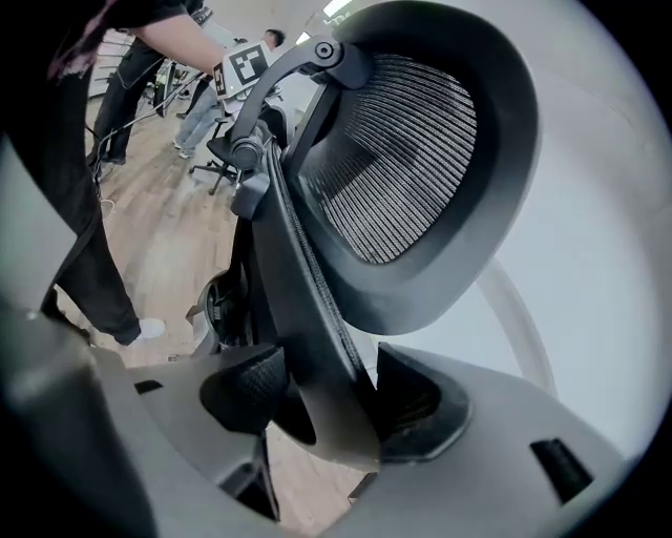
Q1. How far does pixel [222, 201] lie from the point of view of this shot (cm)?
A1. 137.4

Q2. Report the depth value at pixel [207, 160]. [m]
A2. 1.442

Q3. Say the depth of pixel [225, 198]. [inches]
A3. 56.1

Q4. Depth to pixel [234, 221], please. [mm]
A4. 1381

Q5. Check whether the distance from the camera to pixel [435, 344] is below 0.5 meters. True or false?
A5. false

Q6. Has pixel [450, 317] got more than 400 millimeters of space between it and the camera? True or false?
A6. true

